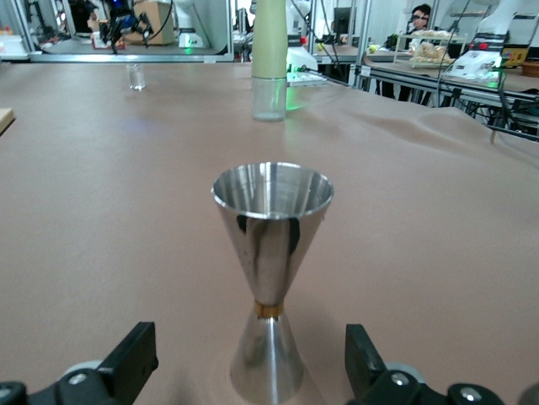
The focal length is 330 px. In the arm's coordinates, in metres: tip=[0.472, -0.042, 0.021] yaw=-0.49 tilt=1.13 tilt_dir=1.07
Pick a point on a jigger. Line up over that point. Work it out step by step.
Jigger: pixel (271, 253)
Where the gripper would land: (251, 329)
Gap right in the picture ≈ 0.009 m
Gap up in the picture ≈ -0.006 m (as if seen from straight overhead; perspective puts the point's pixel above the landing spot)
Picture right, in the arm's axes = (cos(yaw), sin(yaw)) = (cos(-0.49), sin(-0.49)) = (0.882, -0.471)
Picture up, in the arm's axes = (-sin(yaw), cos(yaw)) = (0.471, 0.882)
Move = gap right * picture right + gap up * picture up = 0.009 * (0.882, -0.471) + (-0.006) * (0.471, 0.882) = (0.005, -0.010) m
Target = tip + move = (0.472, -0.042) + (0.005, -0.010) = (0.477, -0.052) m
Length of the move = sqrt(0.005^2 + (-0.010)^2) = 0.011 m
Lined up before the move (within 0.02 m)? 0.011 < 0.02, so yes
